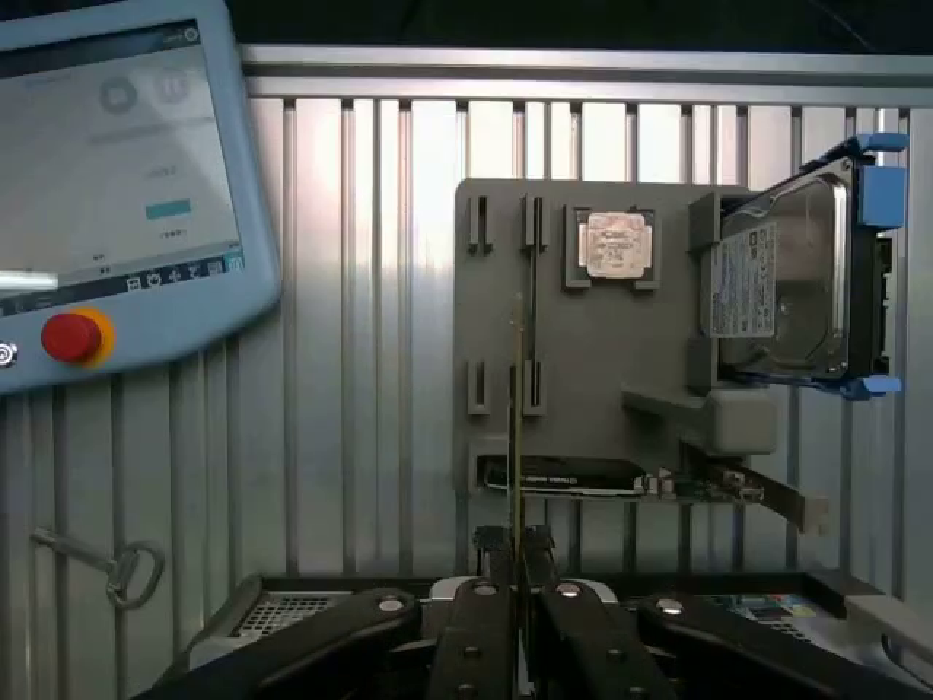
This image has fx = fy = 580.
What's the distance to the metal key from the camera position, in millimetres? 391 mm.
